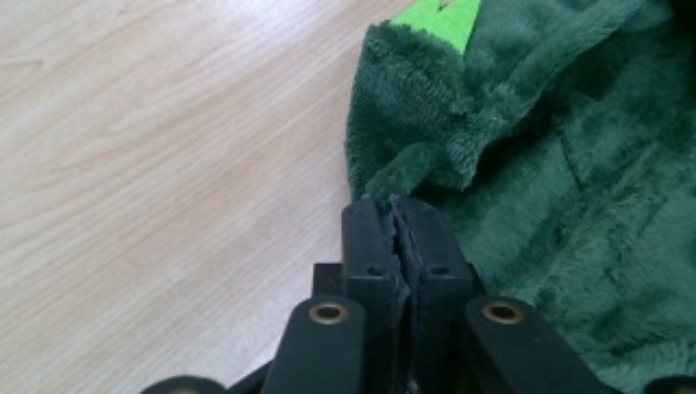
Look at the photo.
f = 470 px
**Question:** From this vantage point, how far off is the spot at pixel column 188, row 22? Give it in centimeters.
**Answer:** 20.2

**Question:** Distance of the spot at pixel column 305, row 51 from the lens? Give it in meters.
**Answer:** 0.194

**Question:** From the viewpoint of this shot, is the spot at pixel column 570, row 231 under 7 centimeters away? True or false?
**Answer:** false

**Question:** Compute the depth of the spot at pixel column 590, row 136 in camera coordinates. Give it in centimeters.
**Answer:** 14.4

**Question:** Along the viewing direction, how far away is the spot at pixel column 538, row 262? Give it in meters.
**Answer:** 0.110

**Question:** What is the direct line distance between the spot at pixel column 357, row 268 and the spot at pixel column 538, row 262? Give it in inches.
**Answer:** 2.1

